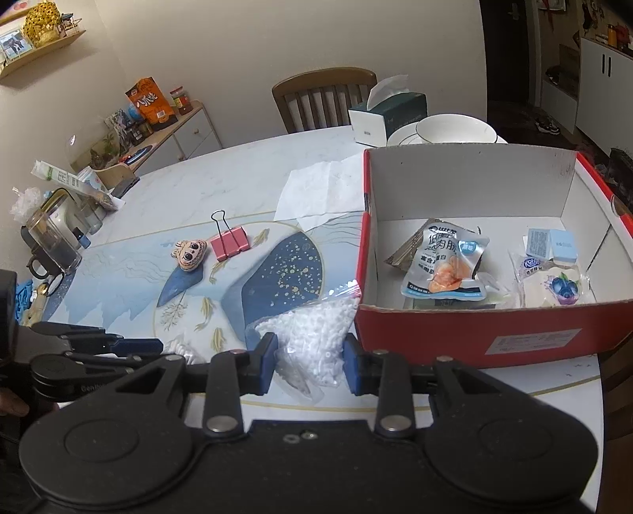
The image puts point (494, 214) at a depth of 0.331 m.
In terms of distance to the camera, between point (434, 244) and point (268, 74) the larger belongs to point (268, 74).
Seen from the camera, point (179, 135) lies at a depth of 1.050 m.
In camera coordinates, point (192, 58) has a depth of 1.009 m.
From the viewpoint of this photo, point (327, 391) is 0.257 m away.
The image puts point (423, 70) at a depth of 0.960 m.
